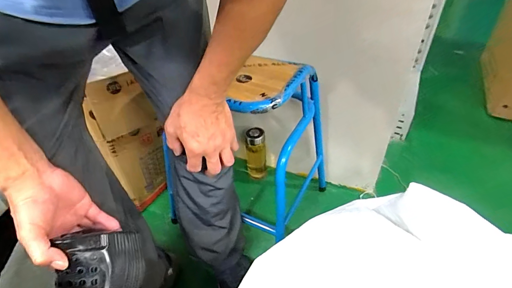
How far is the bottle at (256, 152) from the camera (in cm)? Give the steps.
Endpoints: (254, 127), (258, 179)
Real size ~ 18.2 cm
Apparent size = sqrt((258 - 254)**2 + (179 - 127)**2) = 52 px
Focal length ~ 290 px
Depth = focal length * real size / apparent size = 290 * 18.2 / 52 = 101.5 cm
